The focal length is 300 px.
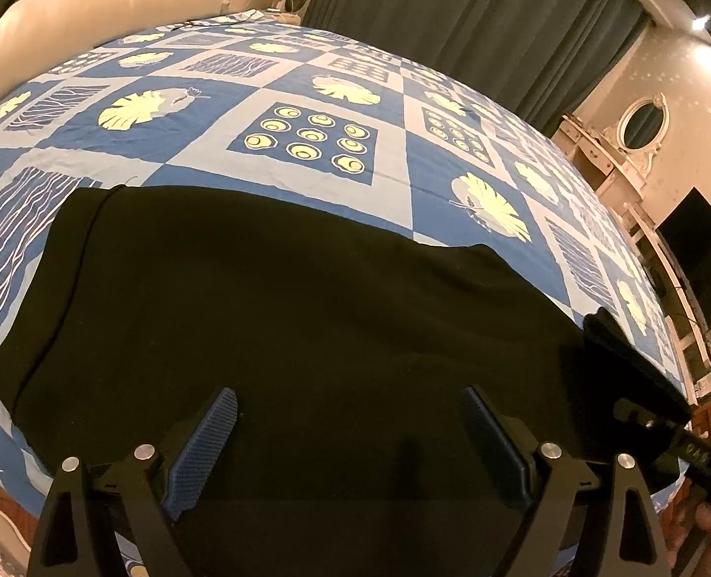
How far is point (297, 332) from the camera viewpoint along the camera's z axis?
0.458ft

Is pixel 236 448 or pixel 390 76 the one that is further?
pixel 390 76

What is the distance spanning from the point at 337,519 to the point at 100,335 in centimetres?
13.6

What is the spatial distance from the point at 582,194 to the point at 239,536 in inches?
44.11

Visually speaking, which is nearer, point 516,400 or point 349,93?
point 516,400

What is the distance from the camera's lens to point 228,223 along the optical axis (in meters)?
0.159

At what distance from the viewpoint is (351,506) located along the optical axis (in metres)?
0.095

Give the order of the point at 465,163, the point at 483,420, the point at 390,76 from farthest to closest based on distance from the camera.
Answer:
the point at 390,76
the point at 465,163
the point at 483,420

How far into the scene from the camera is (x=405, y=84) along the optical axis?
0.642 meters

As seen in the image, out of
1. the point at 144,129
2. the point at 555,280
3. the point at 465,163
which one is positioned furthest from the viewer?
the point at 465,163

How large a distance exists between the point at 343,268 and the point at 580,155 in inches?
112.85

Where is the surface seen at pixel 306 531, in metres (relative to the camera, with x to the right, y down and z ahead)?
(-0.017, 0.089, 0.083)

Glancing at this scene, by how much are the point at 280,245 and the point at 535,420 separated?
7.22 inches

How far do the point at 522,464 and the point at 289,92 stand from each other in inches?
18.98

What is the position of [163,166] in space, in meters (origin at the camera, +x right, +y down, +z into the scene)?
(-0.163, -0.107, 0.206)

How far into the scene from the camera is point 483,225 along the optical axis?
309 mm

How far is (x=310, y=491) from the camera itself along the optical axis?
9.6 centimetres

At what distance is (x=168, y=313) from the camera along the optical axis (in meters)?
0.125

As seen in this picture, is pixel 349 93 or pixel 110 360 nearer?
pixel 110 360

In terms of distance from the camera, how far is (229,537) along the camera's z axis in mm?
72

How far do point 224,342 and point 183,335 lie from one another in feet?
0.068

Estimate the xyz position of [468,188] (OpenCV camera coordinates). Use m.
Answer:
(0.146, -0.130, 0.356)

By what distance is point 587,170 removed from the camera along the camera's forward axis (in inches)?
71.44
